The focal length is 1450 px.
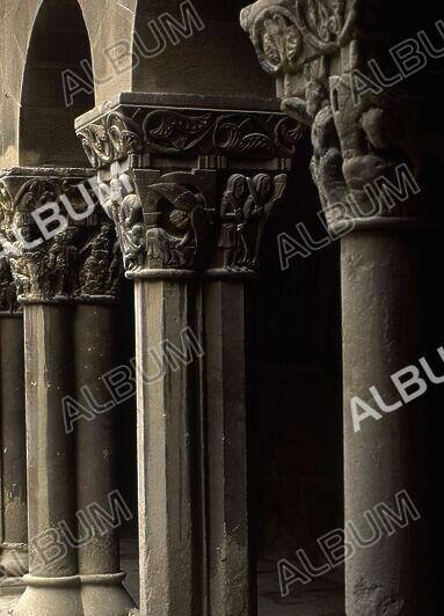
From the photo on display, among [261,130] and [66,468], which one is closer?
[261,130]

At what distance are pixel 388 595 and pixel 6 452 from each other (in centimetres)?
523

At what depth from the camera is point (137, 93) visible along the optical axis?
16.6ft

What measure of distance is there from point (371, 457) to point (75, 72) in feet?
12.6

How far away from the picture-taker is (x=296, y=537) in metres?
11.1

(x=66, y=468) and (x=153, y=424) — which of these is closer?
(x=153, y=424)

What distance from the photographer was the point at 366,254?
3.43 m

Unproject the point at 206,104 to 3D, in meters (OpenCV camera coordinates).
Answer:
(-0.05, -0.71, 5.10)

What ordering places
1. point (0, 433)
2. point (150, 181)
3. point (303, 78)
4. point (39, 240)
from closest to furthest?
point (303, 78) < point (150, 181) < point (39, 240) < point (0, 433)

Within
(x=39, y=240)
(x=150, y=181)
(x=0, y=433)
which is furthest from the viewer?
(x=0, y=433)

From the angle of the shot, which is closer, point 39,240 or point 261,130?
point 261,130

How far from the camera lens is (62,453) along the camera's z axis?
6672mm

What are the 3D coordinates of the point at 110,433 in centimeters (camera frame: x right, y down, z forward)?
(-52, 59, 679)

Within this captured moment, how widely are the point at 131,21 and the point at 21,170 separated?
1.69m

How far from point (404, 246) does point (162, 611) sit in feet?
6.99

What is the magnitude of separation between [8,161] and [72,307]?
2.61 feet

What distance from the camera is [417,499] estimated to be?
342 cm

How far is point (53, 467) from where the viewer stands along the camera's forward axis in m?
6.65

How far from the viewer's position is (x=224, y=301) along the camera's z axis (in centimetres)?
512

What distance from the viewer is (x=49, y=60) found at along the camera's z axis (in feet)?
22.2

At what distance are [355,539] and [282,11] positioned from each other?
4.20 feet

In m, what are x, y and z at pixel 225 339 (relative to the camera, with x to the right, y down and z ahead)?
(0.01, 0.11, 5.12)

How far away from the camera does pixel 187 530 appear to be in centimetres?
508
